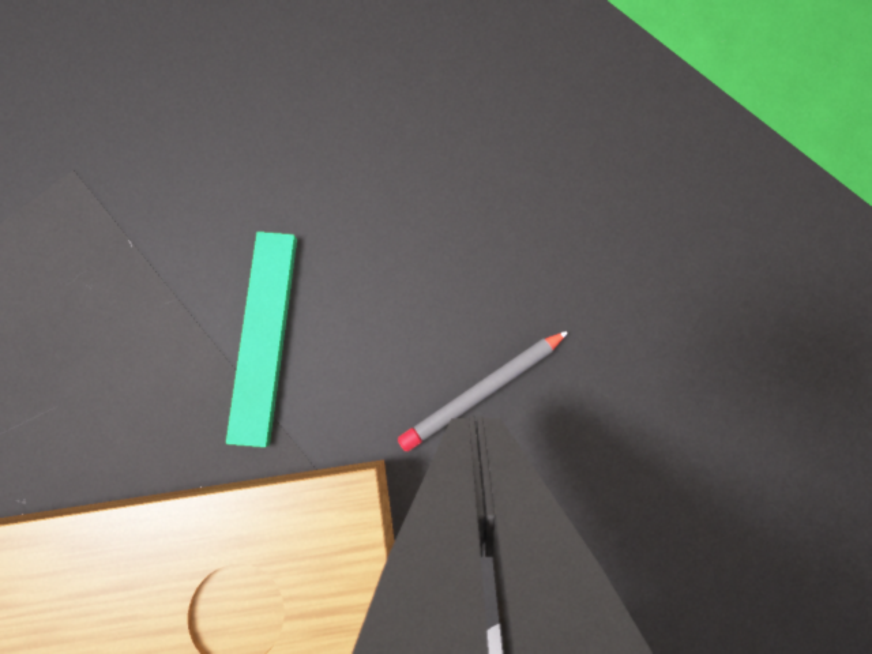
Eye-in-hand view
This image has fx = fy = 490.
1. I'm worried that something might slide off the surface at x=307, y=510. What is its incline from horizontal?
0 degrees
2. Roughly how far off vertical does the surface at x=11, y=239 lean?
90 degrees
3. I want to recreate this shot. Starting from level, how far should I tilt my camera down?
81 degrees
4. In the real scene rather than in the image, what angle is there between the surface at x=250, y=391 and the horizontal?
0 degrees
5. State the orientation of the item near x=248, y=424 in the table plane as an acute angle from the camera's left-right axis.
85 degrees
